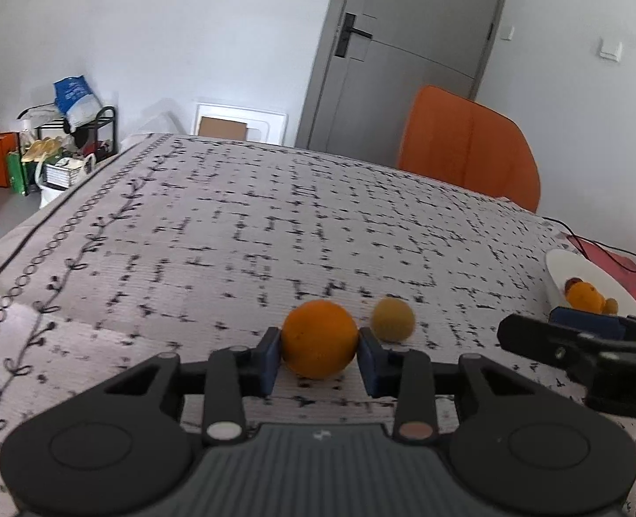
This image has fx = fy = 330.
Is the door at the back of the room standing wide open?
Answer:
No, the door is closed.
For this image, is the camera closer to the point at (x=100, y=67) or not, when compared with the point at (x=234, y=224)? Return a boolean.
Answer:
False
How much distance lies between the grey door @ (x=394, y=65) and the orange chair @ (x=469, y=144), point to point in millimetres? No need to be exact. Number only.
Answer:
931
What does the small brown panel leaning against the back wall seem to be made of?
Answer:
Cardboard or something similar
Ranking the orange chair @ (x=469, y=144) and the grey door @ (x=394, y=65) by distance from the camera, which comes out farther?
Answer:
grey door
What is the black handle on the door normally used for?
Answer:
It is used to open and close the door.
